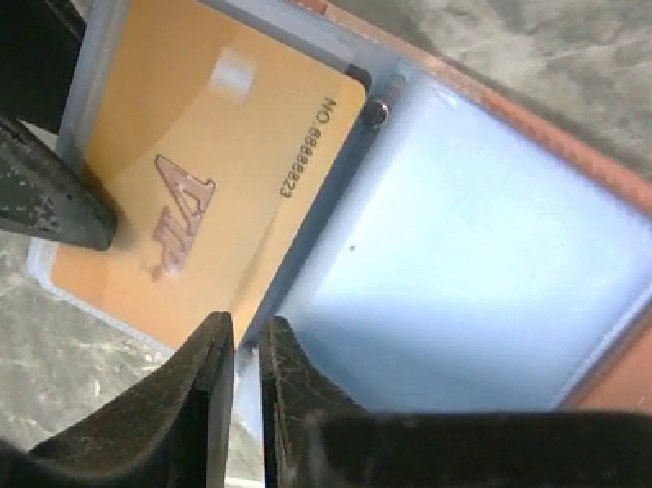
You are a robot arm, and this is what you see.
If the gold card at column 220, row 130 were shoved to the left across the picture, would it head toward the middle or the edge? the edge
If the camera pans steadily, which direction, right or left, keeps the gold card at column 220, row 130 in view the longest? left
